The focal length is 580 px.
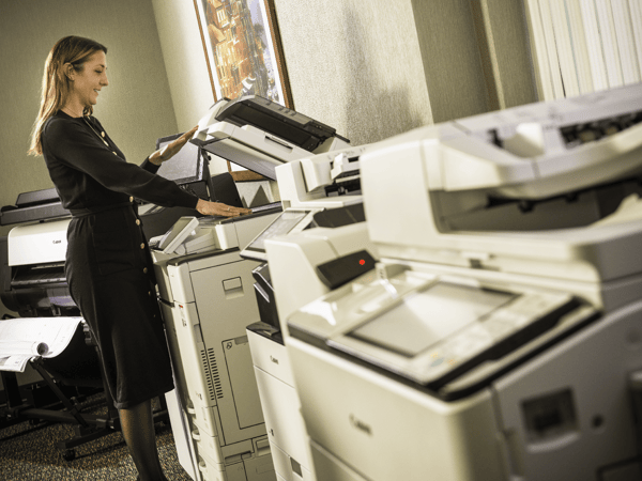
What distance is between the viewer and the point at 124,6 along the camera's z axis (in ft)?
14.8

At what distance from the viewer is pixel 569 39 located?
1.60 m

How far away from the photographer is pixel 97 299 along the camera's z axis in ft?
6.43

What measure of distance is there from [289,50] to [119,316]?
1497 millimetres

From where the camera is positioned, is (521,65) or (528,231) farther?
(521,65)

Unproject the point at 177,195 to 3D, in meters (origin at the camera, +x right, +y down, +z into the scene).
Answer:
(-0.48, -0.15, 1.95)

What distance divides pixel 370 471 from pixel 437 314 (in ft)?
0.92

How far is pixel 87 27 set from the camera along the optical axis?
4.39 m

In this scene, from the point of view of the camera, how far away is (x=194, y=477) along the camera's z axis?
2.32 meters

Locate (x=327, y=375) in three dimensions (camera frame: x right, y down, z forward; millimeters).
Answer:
(11, 219, 943)

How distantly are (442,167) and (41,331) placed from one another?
8.88 feet

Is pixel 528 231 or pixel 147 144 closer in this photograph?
pixel 528 231

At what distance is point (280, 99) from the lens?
9.38ft

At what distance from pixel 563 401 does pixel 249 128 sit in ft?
4.60

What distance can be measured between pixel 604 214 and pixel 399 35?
1.19m

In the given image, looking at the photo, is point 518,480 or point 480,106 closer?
point 518,480

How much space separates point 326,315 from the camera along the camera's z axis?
3.35ft

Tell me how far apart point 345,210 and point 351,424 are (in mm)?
600

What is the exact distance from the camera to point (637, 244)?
67cm

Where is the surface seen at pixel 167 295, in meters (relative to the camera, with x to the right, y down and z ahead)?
(-0.57, 0.21, 2.17)

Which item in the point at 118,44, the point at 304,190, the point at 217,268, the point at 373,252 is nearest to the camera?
the point at 373,252

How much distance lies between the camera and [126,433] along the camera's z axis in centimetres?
205

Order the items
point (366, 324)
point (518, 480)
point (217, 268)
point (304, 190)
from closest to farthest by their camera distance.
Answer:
point (518, 480)
point (366, 324)
point (304, 190)
point (217, 268)
